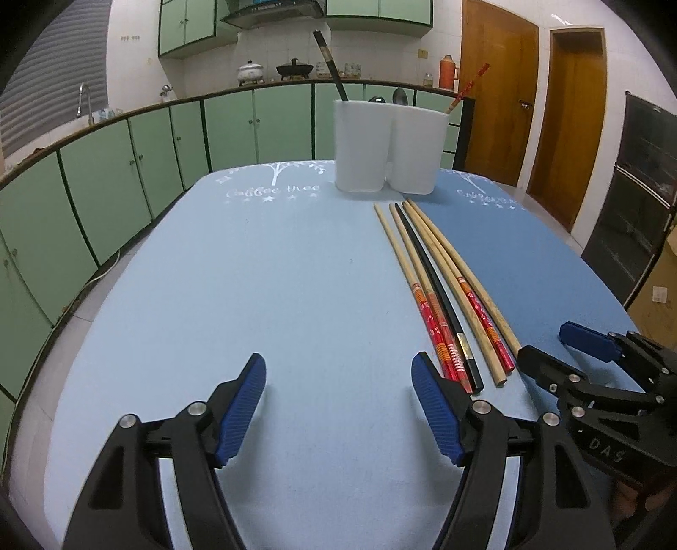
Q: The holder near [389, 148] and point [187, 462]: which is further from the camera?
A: The holder near [389, 148]
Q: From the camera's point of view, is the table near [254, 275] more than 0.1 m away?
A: Yes
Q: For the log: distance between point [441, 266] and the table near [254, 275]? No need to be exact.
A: 15 cm
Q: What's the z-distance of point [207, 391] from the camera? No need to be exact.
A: 12 cm
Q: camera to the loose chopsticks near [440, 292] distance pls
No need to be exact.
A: 18 cm
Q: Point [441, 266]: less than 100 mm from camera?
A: No
